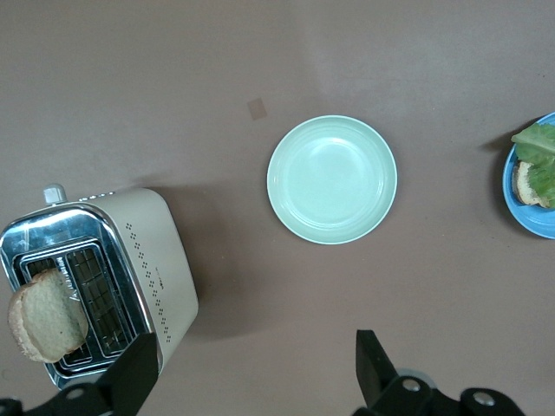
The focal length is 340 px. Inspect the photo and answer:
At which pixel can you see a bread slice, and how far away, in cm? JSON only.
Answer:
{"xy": [45, 316], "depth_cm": 38.3}

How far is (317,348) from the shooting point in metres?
0.595

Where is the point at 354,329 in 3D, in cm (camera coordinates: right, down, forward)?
(12.9, 20.6, 58.5)

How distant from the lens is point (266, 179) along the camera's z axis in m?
0.547

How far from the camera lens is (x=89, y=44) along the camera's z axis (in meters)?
0.522

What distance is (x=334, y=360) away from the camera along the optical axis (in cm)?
59.7

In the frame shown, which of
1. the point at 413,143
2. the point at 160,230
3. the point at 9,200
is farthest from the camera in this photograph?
the point at 9,200

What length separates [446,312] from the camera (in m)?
0.571

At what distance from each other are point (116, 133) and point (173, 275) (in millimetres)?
252

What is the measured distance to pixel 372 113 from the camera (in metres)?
0.520

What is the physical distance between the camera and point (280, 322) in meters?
0.590

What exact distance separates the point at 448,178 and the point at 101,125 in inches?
22.31

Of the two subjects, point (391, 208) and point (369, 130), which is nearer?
point (369, 130)

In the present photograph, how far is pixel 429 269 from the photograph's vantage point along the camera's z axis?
1.834ft

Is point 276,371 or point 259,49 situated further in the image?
point 276,371

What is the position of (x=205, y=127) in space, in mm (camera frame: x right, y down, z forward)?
(-120, -134, 536)

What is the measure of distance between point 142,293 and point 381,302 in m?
0.384

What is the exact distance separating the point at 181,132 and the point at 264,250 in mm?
235
